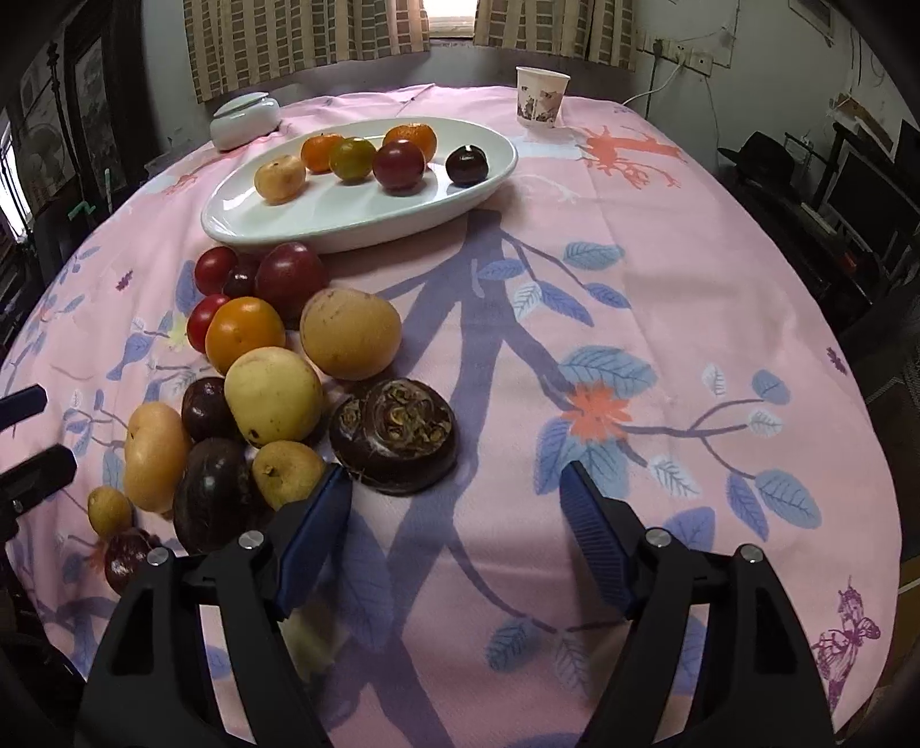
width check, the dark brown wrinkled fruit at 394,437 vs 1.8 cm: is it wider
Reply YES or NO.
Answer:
YES.
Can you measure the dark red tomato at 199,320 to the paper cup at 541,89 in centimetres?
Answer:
Approx. 45.1 cm.
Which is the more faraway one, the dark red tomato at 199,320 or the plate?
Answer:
The plate.
